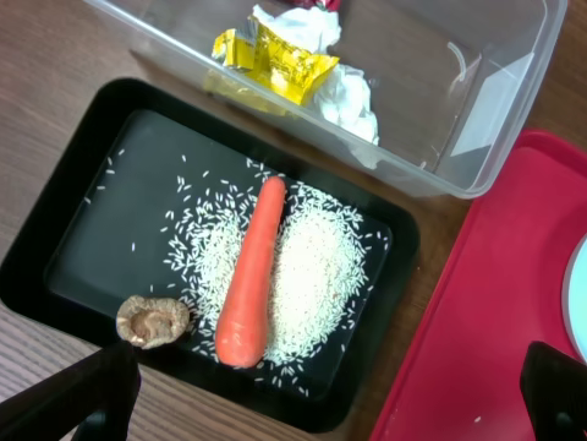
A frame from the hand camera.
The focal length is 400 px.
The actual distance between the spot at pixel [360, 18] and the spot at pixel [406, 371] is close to 32.3 cm.
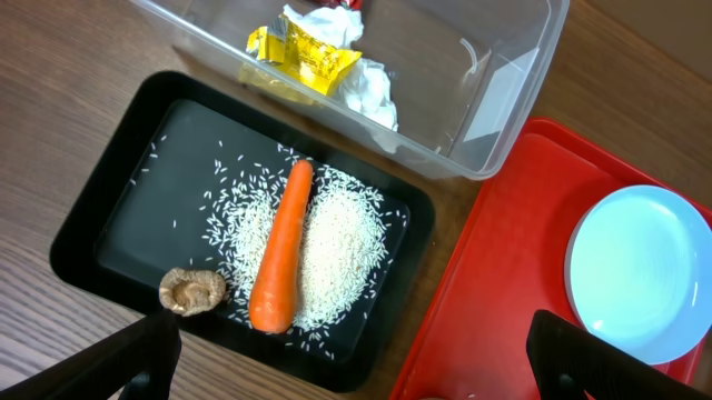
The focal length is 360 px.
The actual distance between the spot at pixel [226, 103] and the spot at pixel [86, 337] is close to 23.4 cm.
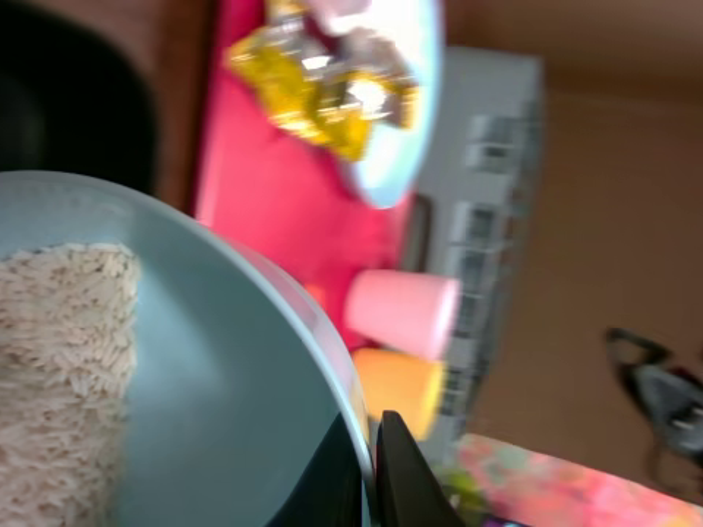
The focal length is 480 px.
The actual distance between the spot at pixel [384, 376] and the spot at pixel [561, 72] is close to 72.4 cm.
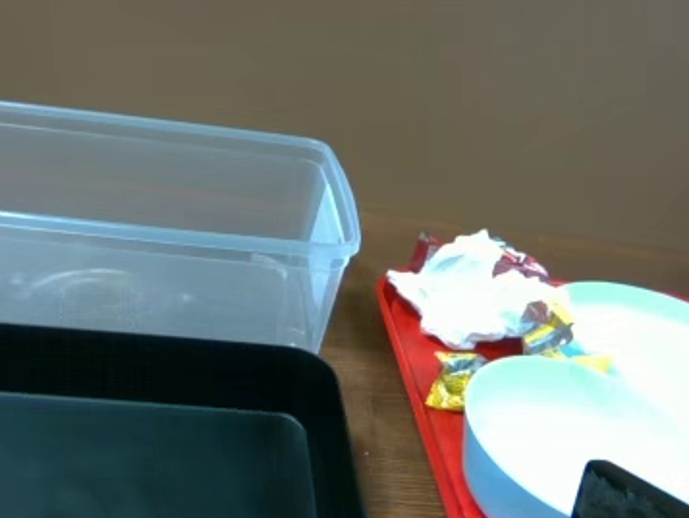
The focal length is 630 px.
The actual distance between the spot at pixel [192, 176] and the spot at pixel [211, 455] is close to 24.0 cm.
